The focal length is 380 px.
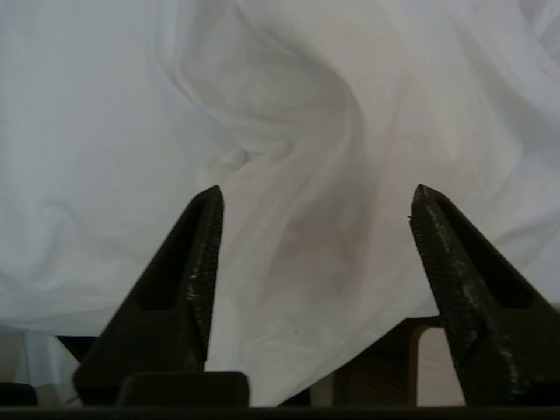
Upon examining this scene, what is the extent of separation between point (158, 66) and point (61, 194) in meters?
0.109

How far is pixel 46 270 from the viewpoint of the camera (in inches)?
10.10

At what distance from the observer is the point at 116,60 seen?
26.0 centimetres

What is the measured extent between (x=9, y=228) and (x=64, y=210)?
0.111 ft

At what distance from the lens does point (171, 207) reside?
0.880 ft

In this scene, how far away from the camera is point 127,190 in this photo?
263mm

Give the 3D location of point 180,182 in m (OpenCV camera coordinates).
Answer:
(-0.071, -0.019, 0.270)

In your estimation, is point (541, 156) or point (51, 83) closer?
point (51, 83)

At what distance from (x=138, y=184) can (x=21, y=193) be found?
0.071m

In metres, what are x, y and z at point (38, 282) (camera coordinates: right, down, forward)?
(-0.164, 0.049, 0.257)

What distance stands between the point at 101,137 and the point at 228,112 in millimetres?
88

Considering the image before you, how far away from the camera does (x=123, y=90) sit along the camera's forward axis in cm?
26.1

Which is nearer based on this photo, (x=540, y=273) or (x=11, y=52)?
(x=11, y=52)

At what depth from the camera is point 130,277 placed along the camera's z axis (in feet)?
0.884

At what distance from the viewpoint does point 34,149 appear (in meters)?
0.248

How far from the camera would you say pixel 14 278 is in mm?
252

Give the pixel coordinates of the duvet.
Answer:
(325, 116)

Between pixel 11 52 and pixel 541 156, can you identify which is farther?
pixel 541 156
